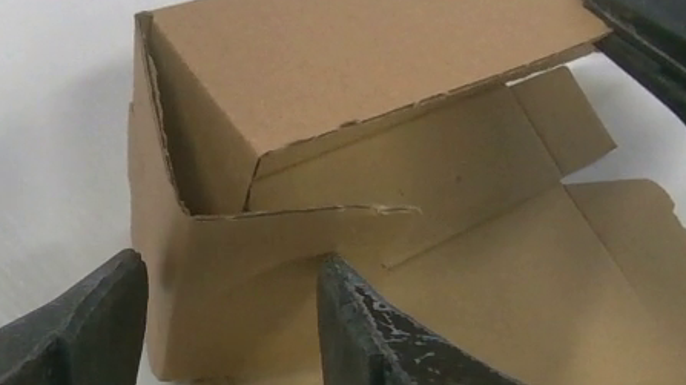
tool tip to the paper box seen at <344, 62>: 53 millimeters
